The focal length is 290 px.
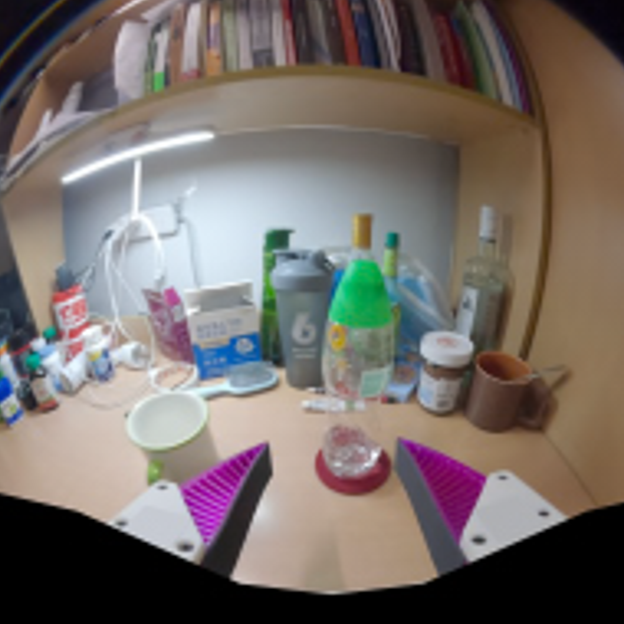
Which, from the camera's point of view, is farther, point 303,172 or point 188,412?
point 303,172

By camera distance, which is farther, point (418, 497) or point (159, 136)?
point (159, 136)

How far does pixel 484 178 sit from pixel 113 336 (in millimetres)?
861

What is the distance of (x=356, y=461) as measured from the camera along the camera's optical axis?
0.27 meters

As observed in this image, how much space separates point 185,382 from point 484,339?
0.52 meters

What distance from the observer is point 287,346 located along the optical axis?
0.45 m

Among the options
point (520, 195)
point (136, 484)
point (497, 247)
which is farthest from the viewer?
point (497, 247)

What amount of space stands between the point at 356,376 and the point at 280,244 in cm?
31.3

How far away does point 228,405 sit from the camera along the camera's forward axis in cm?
42.3

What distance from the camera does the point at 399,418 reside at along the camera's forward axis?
0.39 meters

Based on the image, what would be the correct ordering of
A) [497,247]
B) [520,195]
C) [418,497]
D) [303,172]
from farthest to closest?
[303,172]
[497,247]
[520,195]
[418,497]

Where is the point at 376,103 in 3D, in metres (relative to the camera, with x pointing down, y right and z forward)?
(-0.305, 0.085, 0.325)

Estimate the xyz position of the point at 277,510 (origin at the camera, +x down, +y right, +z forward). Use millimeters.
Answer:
(207, -40, 248)

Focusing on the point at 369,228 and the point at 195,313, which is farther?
the point at 195,313

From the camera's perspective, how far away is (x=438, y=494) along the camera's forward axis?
0.09 meters

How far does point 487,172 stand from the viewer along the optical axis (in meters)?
0.41

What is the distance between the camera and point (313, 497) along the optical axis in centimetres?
26.6

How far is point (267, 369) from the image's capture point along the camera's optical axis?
48.7 cm

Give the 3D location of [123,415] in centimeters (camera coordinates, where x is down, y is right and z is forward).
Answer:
(16.3, -31.9, 37.7)

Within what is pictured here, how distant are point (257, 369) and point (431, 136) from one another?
571mm

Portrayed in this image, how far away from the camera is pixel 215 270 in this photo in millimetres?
690

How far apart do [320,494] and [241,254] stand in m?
0.56

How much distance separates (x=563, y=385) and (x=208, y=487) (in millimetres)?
445
